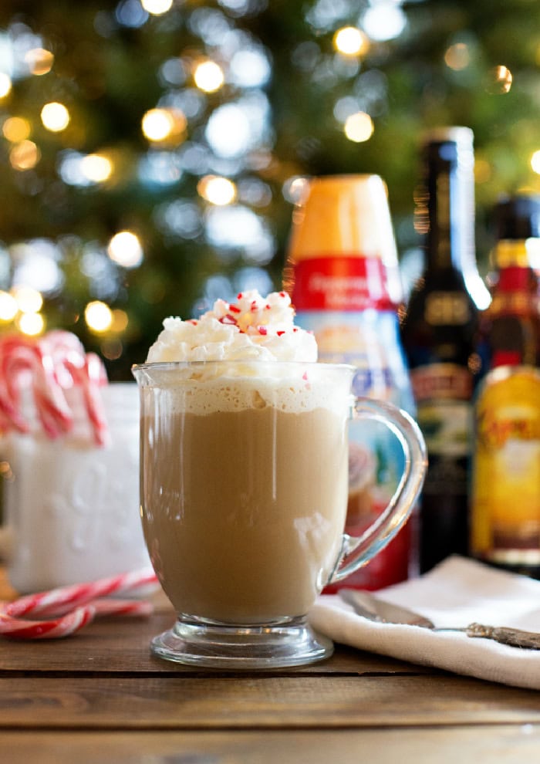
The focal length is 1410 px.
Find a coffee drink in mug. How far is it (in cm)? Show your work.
Position in the image: (251, 483)
Edge pixels: (251, 292), (254, 665)
Apparent size = √((254 - 251)² + (665 - 292)²) = 373 px
Real size ≈ 16.7 cm
Distance = focal length × real size / apparent size = 1410 × 16.7 / 373 = 63.1 cm
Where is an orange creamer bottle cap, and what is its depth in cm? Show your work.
Position in the image: (346, 230)
Edge pixels: (305, 180), (402, 292)
Apparent size = √((402 - 305)² + (292 - 180)²) = 148 px
Real size ≈ 8.5 cm
Distance = focal length × real size / apparent size = 1410 × 8.5 / 148 = 81.0 cm
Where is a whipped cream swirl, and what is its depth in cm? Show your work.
Position in the image: (237, 332)
Edge pixels: (156, 340), (312, 334)
Apparent size = √((312 - 156)² + (340 - 334)²) = 156 px
Real size ≈ 7.1 cm
Distance = focal length × real size / apparent size = 1410 × 7.1 / 156 = 64.2 cm
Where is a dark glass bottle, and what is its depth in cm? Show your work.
Position in the image: (444, 337)
Edge pixels: (441, 559), (450, 127)
Apparent size = √((450 - 441)² + (559 - 127)²) = 432 px
Real size ≈ 25.7 cm
Distance = focal length × real size / apparent size = 1410 × 25.7 / 432 = 83.9 cm
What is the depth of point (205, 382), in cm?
62.1
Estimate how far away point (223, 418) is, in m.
0.621
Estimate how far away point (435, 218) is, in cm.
85.2
